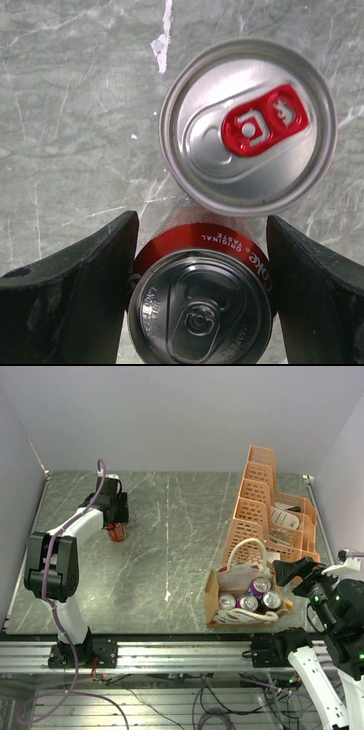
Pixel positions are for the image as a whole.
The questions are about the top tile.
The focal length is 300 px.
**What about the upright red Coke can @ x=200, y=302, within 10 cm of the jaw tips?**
Yes.

